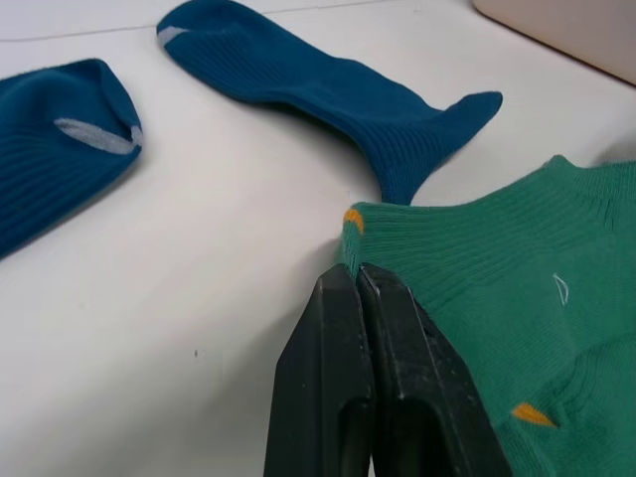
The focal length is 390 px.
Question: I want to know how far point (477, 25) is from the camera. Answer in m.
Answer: 0.347m from the camera.

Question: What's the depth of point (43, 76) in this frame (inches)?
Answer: Around 6.2in.

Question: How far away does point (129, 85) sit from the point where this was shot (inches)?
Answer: About 7.5in from the camera.

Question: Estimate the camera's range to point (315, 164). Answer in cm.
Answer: The camera is 18.1cm from point (315, 164).

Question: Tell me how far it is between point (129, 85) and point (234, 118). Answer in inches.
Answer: I get 2.1in.

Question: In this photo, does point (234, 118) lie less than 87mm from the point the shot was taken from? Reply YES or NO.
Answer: NO

